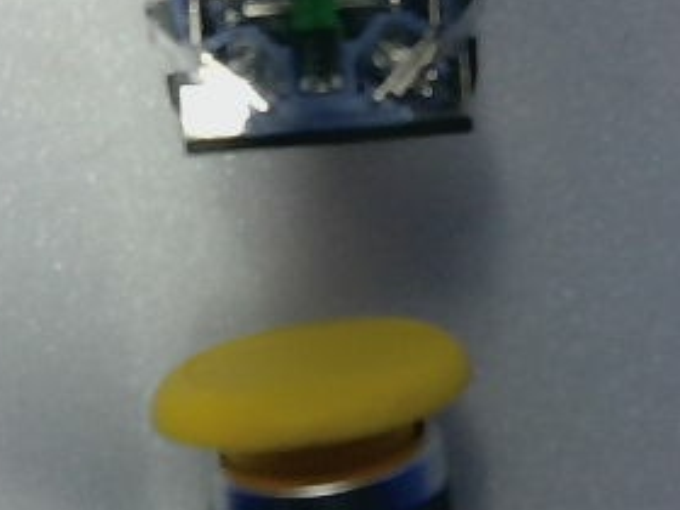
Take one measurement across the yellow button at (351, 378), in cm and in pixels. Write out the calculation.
True size ~ 4.2 cm
Endpoints: (154, 412), (468, 359)
Apparent size = sqrt((468 - 154)**2 + (412 - 359)**2) = 318 px
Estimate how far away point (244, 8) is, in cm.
12.5
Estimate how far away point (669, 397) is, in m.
0.157
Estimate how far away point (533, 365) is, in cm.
15.7
